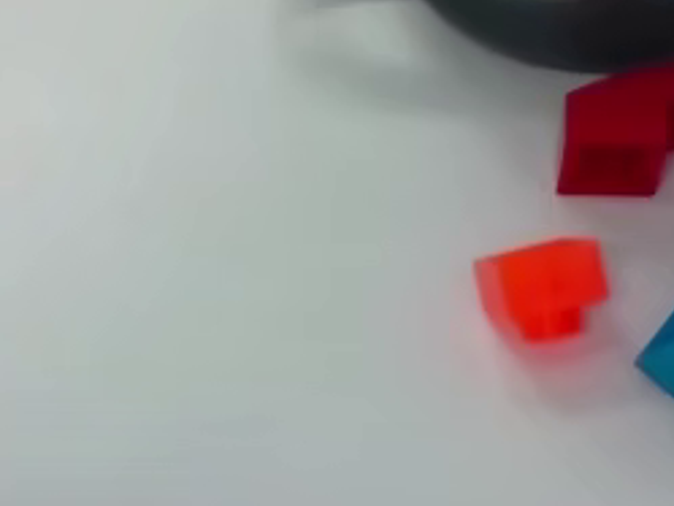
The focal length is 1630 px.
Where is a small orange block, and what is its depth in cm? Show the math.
Location: (534, 290)
Endpoints: (485, 305), (604, 279)
Size in pixels = sqrt((604 - 485)**2 + (305 - 279)**2) = 122 px
Physical size ~ 1.8 cm
Distance from the camera = focal length * physical size / size in pixels = 1630 * 1.8 / 122 = 24.0 cm
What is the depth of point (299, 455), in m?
0.249
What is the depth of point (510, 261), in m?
0.246
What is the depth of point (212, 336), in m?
0.261
